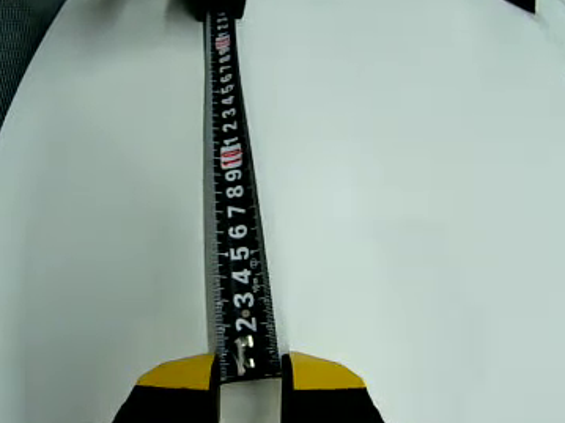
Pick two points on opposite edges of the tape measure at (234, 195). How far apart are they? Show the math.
True size ≈ 2.4 cm
Endpoints: (207, 199), (257, 193)
Size in the image = √((257 − 207)² + (199 − 193)²) = 50 px
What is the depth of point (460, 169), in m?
0.176
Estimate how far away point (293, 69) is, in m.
0.210
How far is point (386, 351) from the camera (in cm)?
13.0
